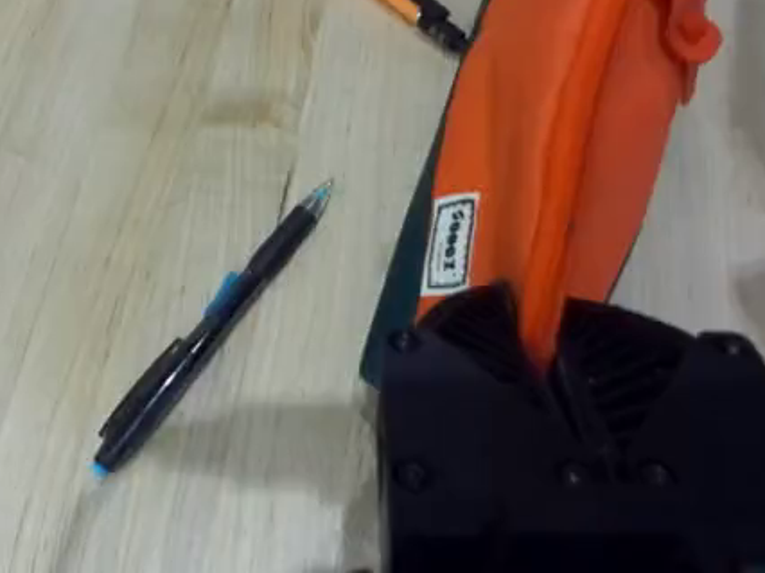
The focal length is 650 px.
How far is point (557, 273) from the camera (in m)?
0.184
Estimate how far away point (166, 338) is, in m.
0.267
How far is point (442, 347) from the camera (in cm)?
15.8
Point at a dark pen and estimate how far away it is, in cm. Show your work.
Position in the image: (216, 326)
Edge pixels: (96, 465), (329, 185)
Size in the image = √((329 − 96)² + (465 − 185)²) = 364 px
Physical size ≈ 14.3 cm
Depth = focal length × physical size ÷ size in the image = 650 × 14.3 ÷ 364 = 25.5 cm
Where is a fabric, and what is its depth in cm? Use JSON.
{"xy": [571, 142], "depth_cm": 19.1}
